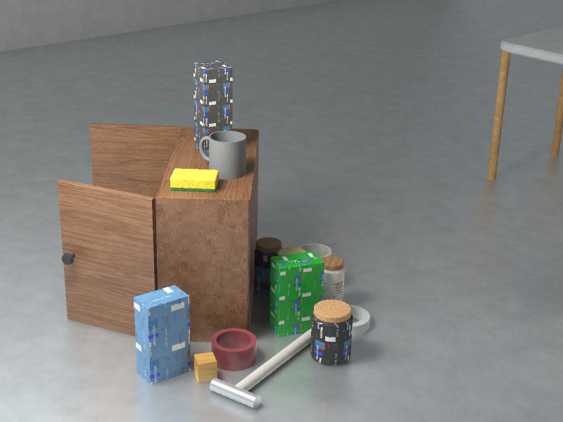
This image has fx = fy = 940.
For this image, determine the depth of the box seen at <212, 100>. -> ~7.2 feet
Where along the depth axis is the surface at <213, 340>, counting from the camera? -> ~6.7 feet
how far is the box seen at <212, 100> from the block seen at <205, 367> in real life -> ~2.1 feet
how far away is the block seen at <205, 367> from the camera in this shot -> ~6.4 feet
Taking depth into account, what's the distance between the surface at <203, 288> and the jar seen at <333, 278>? -> ~1.1 feet
How far apart, point to point, are the surface at <89, 244> and the surface at <282, 234>? -> ~2.4 feet
dist the surface at <526, 103> to the surface at <213, 340>? -> ~7.8 feet
Work out how far the jar seen at <333, 278> is from the camera's viewpoint. -> ~7.3 feet
